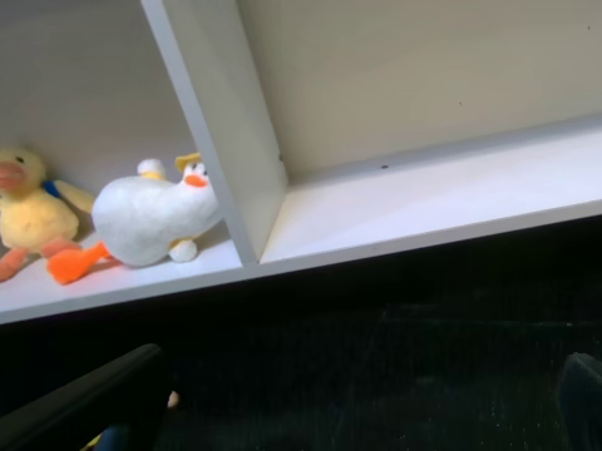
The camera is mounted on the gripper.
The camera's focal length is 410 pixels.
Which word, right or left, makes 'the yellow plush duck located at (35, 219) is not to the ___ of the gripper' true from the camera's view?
Right
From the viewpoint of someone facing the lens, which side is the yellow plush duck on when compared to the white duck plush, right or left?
Right
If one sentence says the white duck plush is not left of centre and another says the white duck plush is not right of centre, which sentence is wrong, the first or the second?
The first
